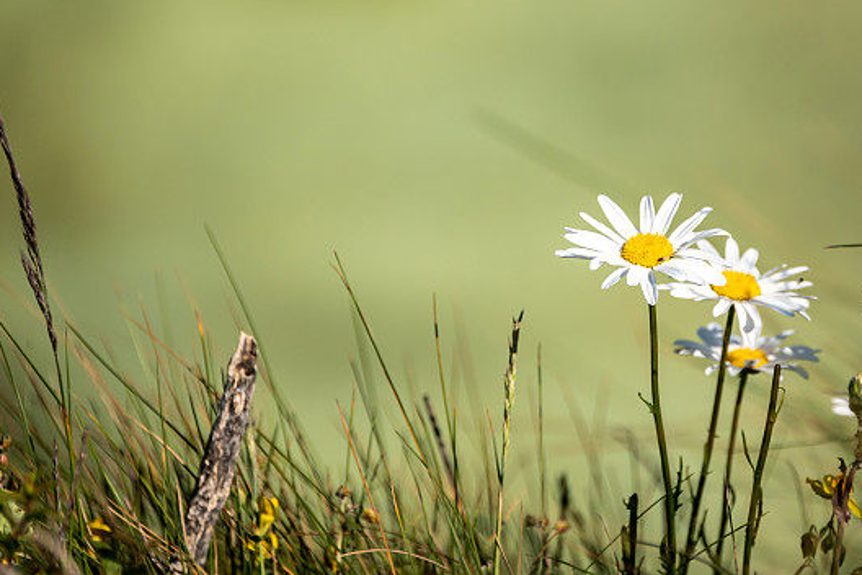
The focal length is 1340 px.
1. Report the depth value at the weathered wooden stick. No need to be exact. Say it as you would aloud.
Thirty-six centimetres.
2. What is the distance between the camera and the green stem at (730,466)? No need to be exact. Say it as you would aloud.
Thirty-nine centimetres.
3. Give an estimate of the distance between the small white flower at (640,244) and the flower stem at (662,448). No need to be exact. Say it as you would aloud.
Six centimetres.
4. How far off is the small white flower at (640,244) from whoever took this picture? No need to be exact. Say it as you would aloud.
Forty centimetres.
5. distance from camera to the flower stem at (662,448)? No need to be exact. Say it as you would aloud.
Thirty-seven centimetres.
